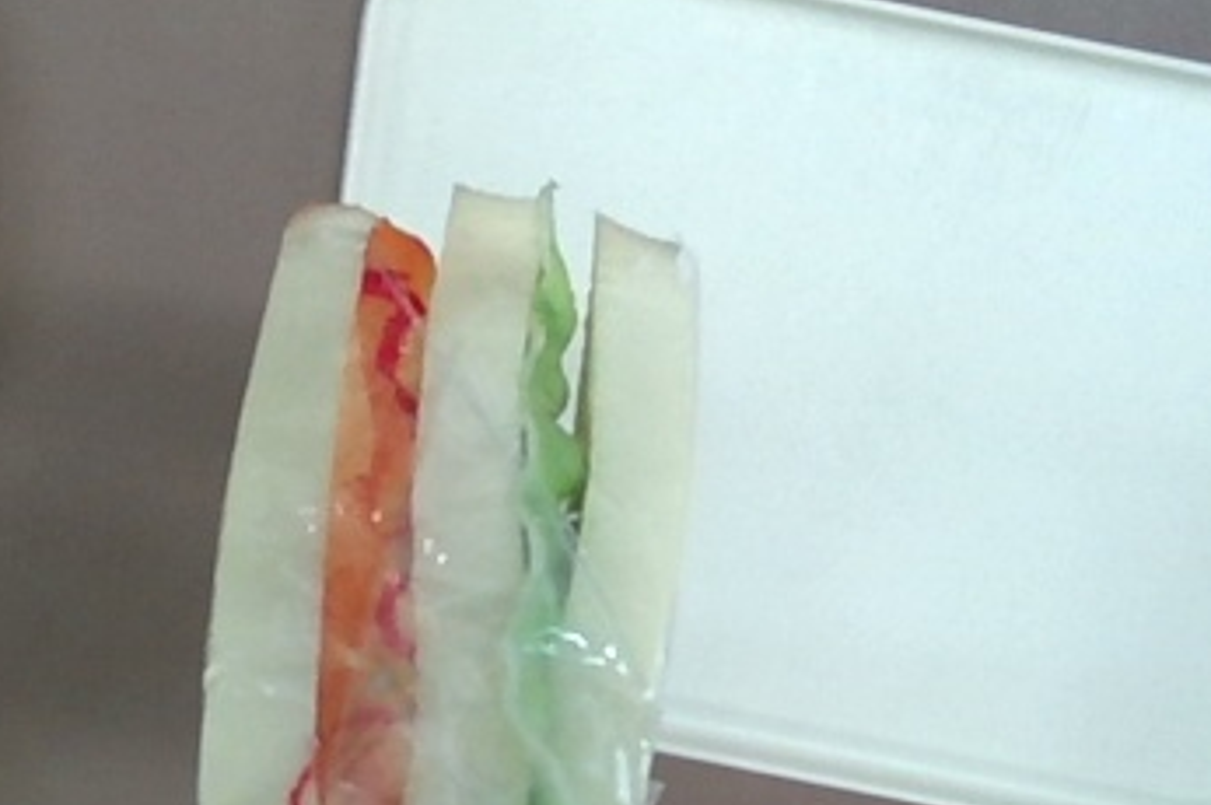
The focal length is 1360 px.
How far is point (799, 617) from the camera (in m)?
0.498
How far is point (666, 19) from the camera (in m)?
0.432
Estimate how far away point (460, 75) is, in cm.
44.3
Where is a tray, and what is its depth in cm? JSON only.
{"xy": [1093, 418], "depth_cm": 46.4}
